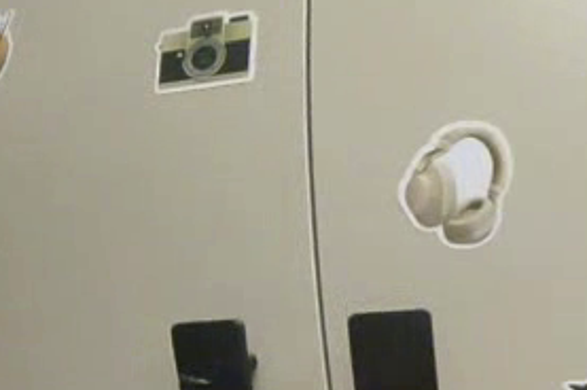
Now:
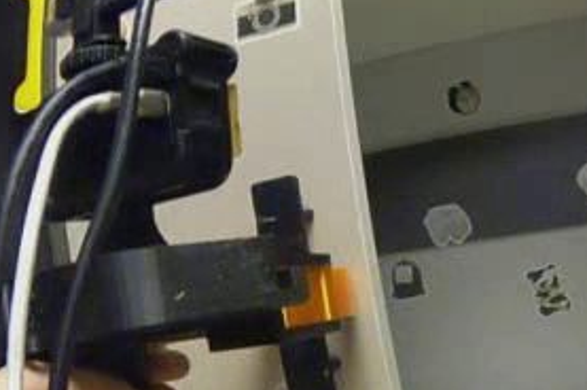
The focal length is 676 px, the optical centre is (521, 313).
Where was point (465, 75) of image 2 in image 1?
hidden
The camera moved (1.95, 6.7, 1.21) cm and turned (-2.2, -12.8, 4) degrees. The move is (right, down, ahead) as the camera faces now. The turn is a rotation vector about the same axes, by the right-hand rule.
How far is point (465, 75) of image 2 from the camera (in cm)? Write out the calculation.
Same point in image 1: hidden, so can't triangulate
Estimated depth ≈ 63.5 cm
